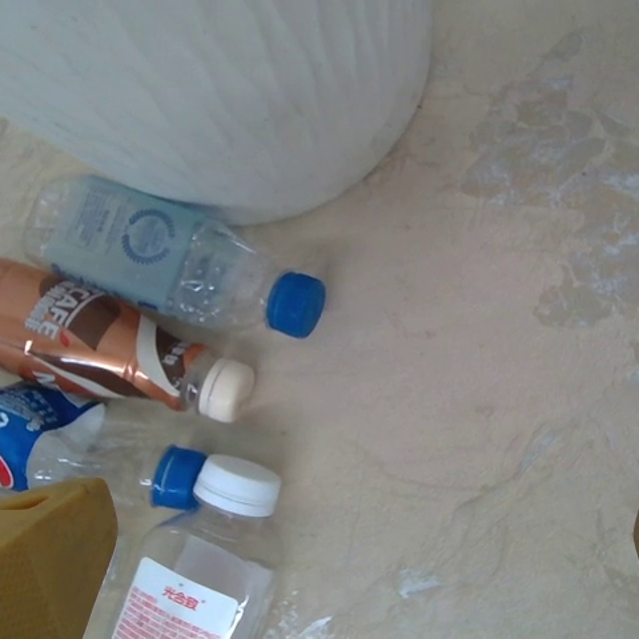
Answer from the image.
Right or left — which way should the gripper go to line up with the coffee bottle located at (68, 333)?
left
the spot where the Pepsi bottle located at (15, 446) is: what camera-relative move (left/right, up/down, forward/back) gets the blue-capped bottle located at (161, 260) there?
6.2 centimetres to the left; 8.8 centimetres down; 1.7 centimetres back
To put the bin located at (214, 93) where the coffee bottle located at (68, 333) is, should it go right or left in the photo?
left
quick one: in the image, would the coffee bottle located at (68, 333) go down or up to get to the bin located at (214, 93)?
up
